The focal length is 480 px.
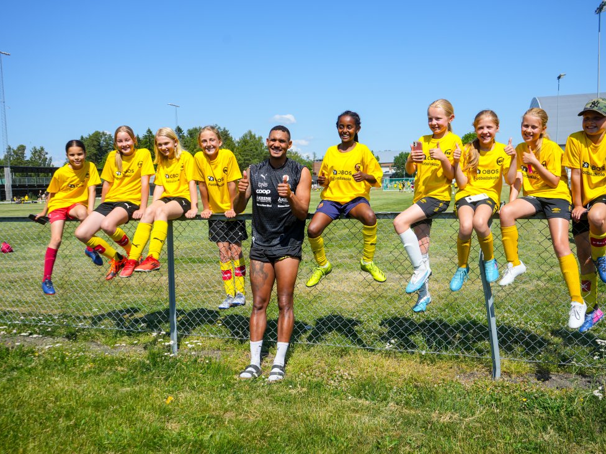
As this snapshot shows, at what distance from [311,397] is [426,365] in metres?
1.44

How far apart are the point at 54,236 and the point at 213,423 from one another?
3.69 meters

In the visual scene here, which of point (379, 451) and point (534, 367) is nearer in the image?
point (379, 451)

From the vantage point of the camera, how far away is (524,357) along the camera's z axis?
17.1 feet

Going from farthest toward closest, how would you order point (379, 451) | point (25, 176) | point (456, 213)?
point (25, 176) > point (456, 213) > point (379, 451)

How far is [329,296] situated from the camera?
772cm

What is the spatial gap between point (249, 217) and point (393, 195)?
45.9m

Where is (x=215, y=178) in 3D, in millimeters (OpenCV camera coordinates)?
(-1100, -609, 6037)

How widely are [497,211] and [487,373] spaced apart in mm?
1677

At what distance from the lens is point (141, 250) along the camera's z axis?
565 cm

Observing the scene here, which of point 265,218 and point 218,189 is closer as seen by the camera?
point 265,218

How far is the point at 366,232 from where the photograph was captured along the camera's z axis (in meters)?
5.03

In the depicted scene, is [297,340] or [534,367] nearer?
[534,367]

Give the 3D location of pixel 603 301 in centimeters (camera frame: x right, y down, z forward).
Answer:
(434, 108, 682)

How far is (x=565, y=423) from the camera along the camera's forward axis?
3741mm

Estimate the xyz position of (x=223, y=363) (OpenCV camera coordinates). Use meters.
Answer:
(-0.86, 1.49, 5.20)

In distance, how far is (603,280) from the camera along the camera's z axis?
15.2ft

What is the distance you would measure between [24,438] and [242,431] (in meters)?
1.64

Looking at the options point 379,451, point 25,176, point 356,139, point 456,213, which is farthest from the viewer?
point 25,176

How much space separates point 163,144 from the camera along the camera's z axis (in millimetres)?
6125

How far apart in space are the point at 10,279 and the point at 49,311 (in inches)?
123

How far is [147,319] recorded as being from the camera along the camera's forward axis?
6934 mm

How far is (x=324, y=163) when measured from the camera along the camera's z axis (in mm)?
5535
